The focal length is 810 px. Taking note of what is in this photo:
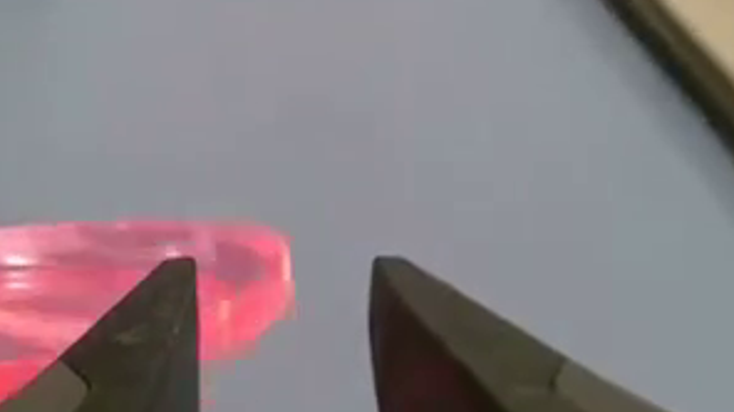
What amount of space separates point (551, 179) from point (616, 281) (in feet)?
0.219

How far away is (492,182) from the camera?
46.7cm

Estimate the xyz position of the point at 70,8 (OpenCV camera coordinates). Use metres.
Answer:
(-0.202, -0.135, 0.523)

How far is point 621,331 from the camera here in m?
0.422

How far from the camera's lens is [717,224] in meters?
0.469

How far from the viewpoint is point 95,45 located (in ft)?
1.650

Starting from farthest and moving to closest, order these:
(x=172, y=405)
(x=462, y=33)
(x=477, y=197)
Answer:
1. (x=462, y=33)
2. (x=477, y=197)
3. (x=172, y=405)

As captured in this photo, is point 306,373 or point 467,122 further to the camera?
point 467,122

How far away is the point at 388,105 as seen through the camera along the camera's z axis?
19.42 inches

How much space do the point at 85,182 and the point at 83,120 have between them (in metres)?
0.048

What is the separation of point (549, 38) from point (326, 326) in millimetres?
256

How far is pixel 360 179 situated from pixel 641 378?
0.548ft

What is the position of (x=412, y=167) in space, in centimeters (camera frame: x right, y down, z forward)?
(2.3, -2.2, 46.6)

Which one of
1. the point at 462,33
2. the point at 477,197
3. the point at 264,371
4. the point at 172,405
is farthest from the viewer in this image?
the point at 462,33

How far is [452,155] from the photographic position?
0.474 metres

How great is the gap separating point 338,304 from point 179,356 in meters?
0.333

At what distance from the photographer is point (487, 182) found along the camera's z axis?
466 millimetres

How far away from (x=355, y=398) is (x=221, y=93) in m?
0.206

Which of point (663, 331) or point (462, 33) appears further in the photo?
point (462, 33)

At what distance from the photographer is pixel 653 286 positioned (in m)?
0.440

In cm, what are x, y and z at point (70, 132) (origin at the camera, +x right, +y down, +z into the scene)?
(-17.5, -4.3, 45.7)

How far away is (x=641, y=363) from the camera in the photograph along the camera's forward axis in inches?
16.29
